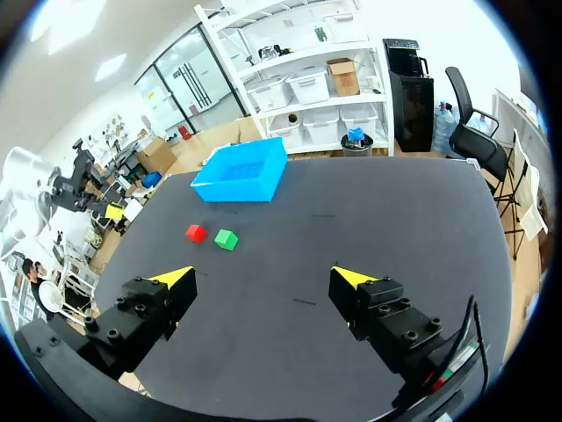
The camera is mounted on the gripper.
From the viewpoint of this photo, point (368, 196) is 12.8 inches away.
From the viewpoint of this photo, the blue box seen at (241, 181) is 15.3 inches away.
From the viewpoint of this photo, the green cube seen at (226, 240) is 13.8 inches away.
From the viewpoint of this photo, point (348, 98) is 42.7 inches away.
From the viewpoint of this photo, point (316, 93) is 43.9 inches away.
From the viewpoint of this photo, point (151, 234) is 20.6 inches away.
